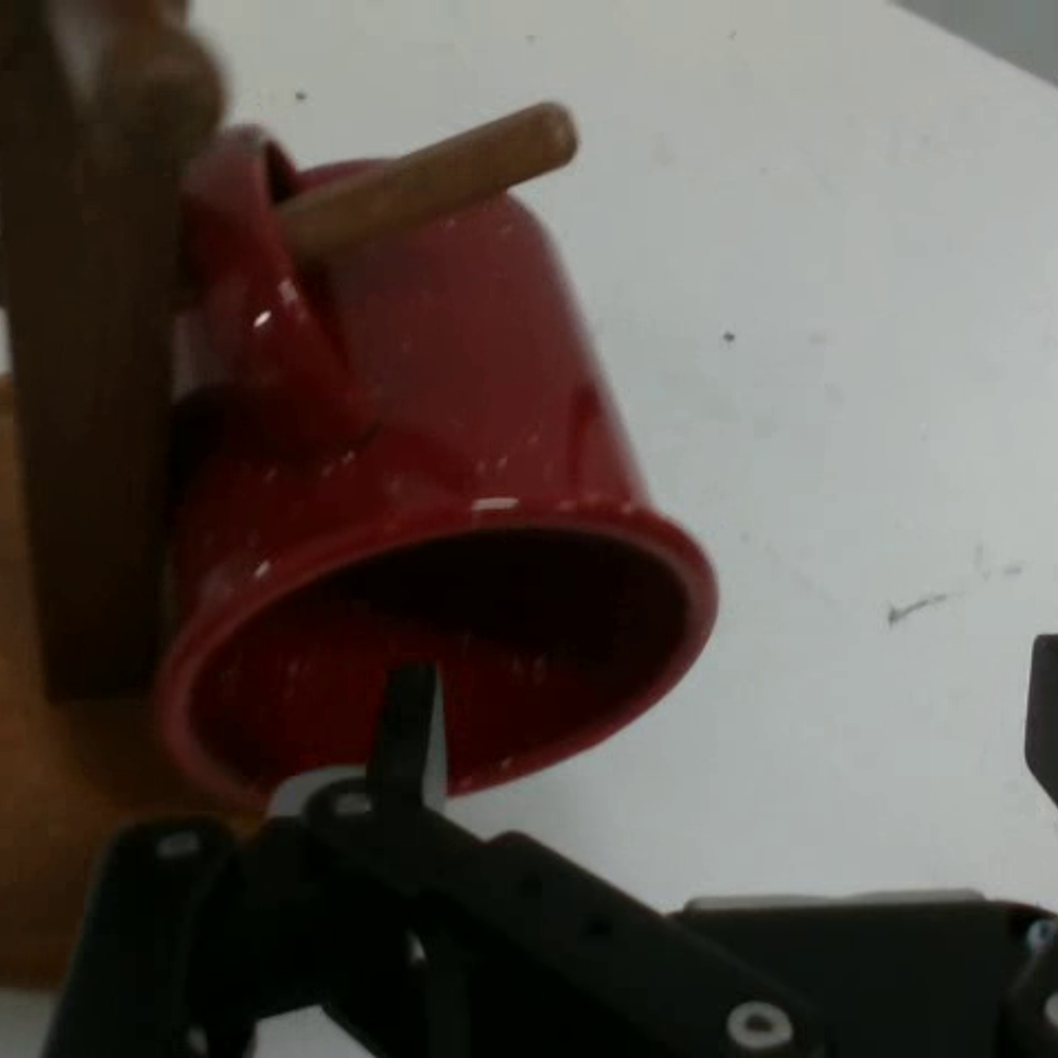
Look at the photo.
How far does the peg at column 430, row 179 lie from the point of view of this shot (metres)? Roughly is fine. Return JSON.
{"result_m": 0.18}
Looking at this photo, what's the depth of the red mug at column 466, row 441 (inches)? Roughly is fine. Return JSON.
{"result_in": 8}
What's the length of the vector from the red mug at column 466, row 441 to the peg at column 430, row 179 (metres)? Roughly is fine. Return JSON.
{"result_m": 0.04}
